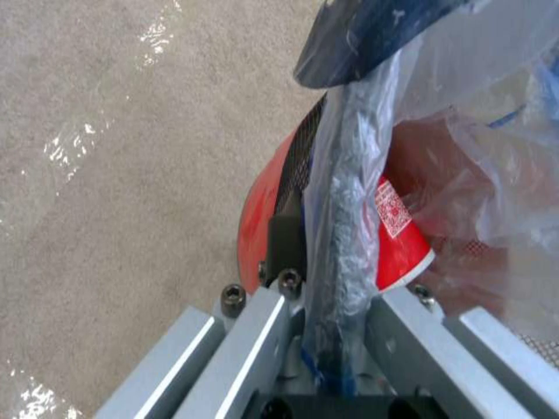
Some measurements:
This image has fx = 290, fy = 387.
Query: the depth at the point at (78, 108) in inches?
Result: around 14.4 inches
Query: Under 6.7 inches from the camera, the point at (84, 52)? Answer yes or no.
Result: no
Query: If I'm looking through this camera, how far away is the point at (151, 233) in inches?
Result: around 14.6 inches
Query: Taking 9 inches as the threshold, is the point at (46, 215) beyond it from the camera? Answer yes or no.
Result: yes
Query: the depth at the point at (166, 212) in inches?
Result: around 15.1 inches
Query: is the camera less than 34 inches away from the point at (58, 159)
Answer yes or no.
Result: yes
